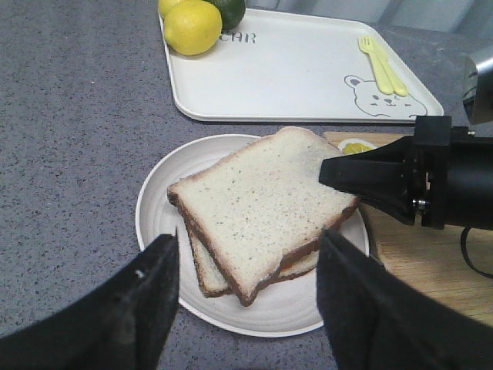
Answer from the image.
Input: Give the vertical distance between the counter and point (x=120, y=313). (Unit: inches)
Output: Relative to the counter, the height of point (x=120, y=313) is 8.0 inches.
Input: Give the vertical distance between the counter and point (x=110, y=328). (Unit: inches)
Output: Relative to the counter, the height of point (x=110, y=328) is 8.1 inches.
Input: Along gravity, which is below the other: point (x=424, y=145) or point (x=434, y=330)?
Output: The one that's lower is point (x=424, y=145).
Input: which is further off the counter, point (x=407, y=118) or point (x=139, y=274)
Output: The one that's higher is point (x=139, y=274).
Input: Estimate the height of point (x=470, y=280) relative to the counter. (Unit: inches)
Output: Point (x=470, y=280) is 0.6 inches above the counter.
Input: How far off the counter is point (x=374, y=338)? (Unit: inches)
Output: Measured up from the counter, point (x=374, y=338) is at 8.2 inches.
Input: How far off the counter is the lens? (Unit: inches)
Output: The lens's height over the counter is 11.0 inches.
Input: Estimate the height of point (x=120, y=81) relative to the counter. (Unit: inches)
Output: Relative to the counter, the height of point (x=120, y=81) is 0.0 inches.
